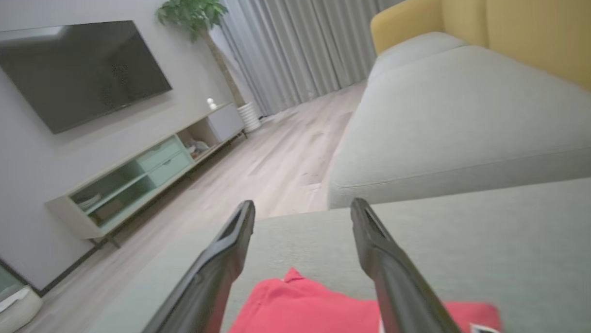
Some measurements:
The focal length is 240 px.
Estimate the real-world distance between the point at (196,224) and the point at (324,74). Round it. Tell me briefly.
About 2.9 metres.
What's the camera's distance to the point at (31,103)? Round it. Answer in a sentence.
It's about 1.6 metres away.
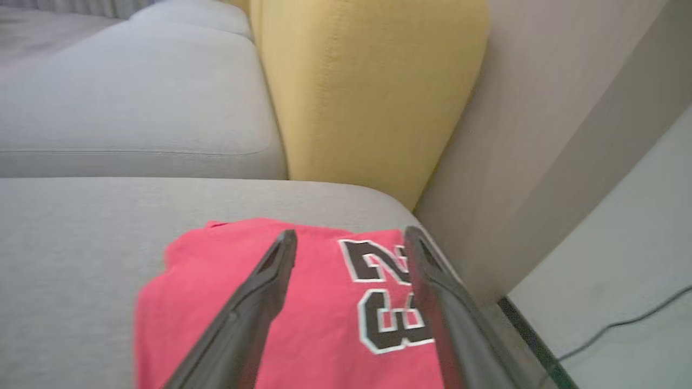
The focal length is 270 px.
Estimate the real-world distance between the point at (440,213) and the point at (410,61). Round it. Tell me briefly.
About 0.3 metres.
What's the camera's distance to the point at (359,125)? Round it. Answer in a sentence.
It's about 0.4 metres away.
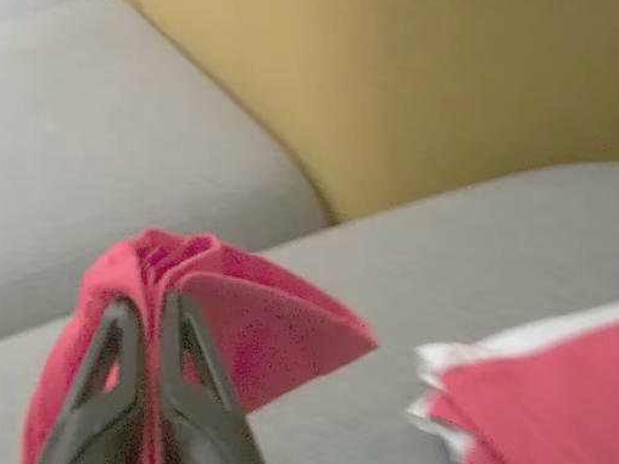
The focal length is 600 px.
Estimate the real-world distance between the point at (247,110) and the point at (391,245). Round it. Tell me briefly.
About 0.4 metres.
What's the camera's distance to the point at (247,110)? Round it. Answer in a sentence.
It's about 0.7 metres away.
